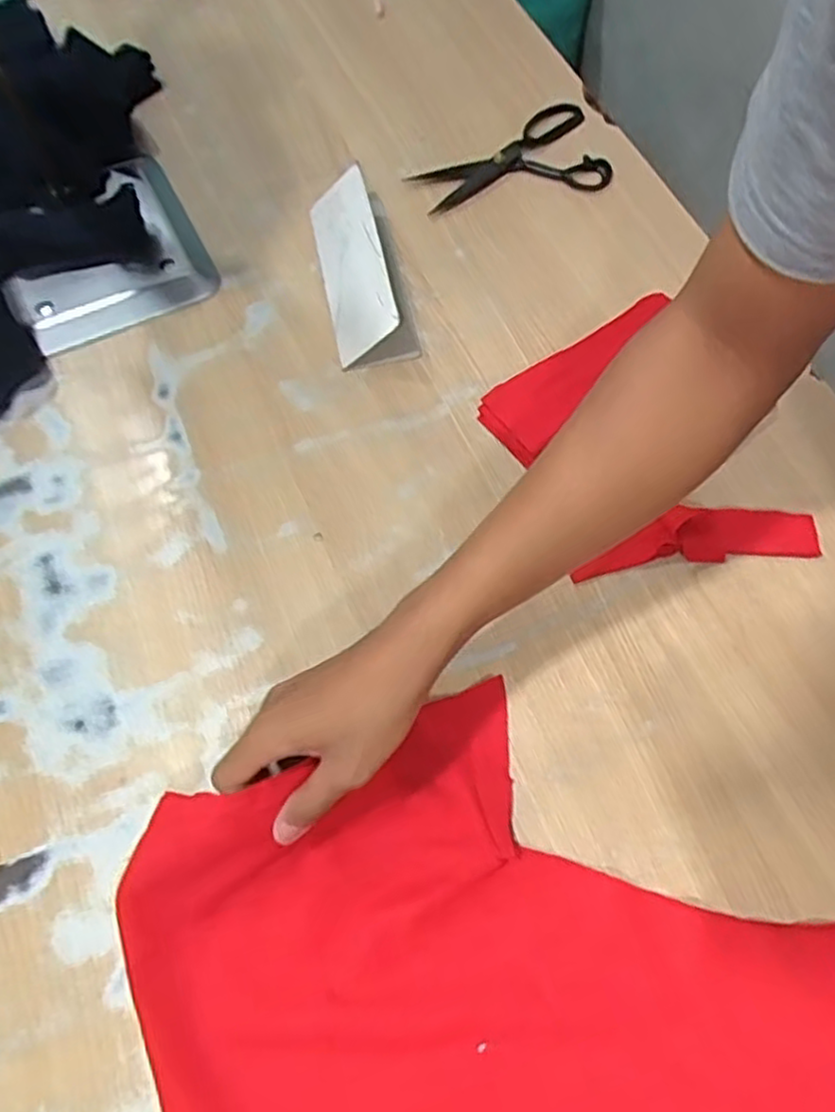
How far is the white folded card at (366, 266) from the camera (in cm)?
66.0
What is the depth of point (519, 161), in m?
0.728
